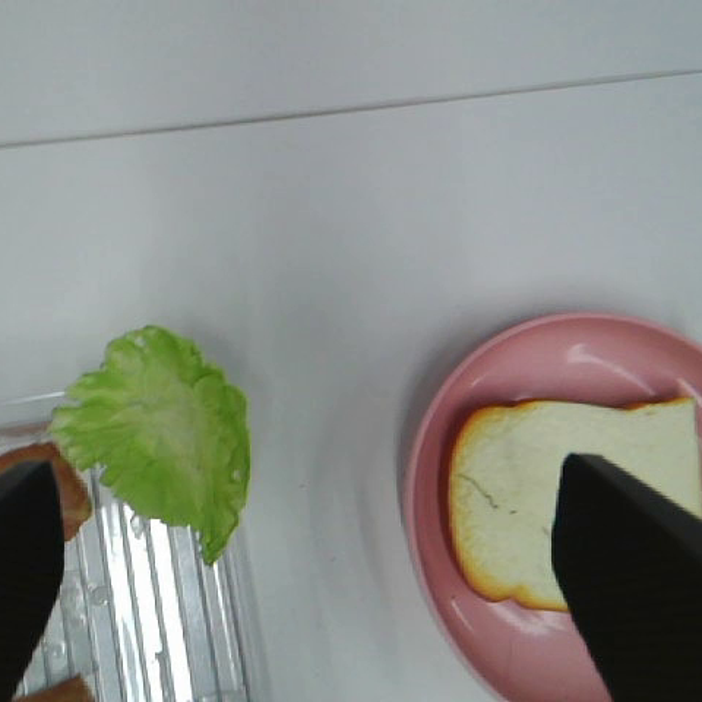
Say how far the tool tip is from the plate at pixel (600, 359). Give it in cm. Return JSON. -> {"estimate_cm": 31.3}
